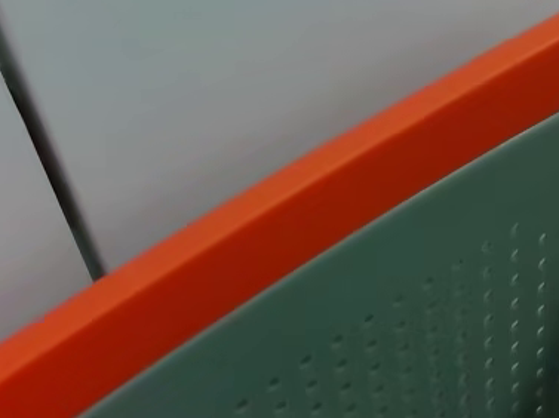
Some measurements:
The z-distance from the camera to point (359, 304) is 23 cm.
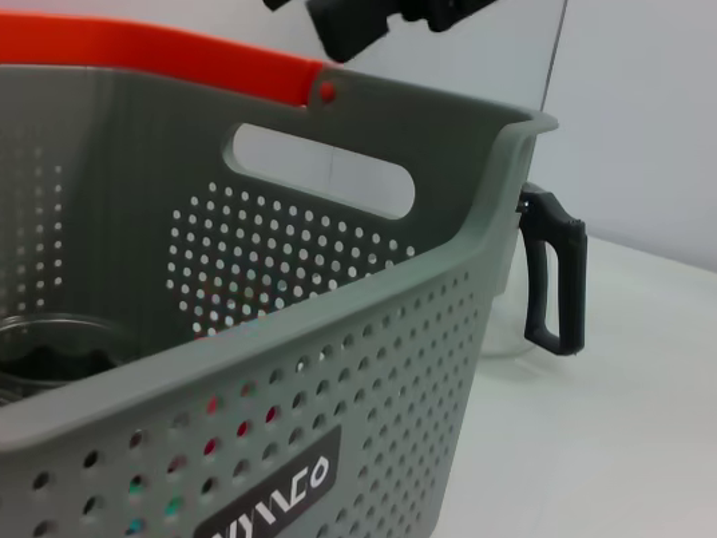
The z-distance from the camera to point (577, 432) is 48 cm.
